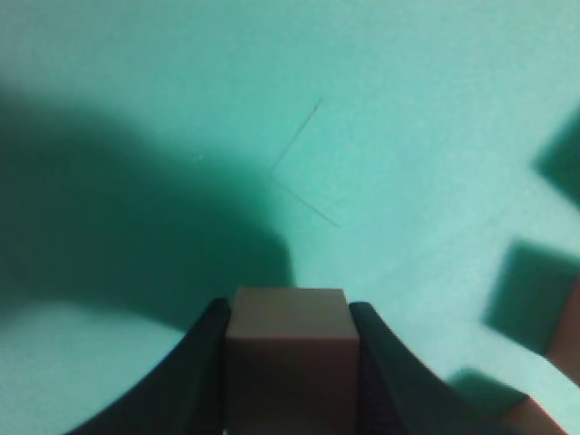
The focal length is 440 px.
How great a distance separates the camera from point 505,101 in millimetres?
141

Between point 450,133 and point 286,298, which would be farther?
point 450,133

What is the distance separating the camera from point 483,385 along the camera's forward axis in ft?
0.506

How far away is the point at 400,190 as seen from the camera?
0.144 metres

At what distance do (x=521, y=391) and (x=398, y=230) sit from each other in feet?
0.236

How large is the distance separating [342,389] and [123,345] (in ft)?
0.274

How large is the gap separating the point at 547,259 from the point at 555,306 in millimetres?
17

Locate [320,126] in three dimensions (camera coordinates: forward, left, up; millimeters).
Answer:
(140, -9, 24)

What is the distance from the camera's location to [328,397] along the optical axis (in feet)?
0.333

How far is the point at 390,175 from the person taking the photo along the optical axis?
14.3 centimetres

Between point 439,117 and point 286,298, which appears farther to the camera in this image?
point 439,117

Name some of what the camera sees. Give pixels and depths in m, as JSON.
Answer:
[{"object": "cube", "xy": [288, 362], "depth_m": 0.100}]

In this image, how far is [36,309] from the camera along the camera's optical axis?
147 mm

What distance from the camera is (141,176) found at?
0.464 feet

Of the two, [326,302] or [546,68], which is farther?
[546,68]

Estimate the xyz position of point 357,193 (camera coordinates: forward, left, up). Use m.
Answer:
(0.144, -0.021, 0.003)

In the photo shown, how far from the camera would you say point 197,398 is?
8.2cm
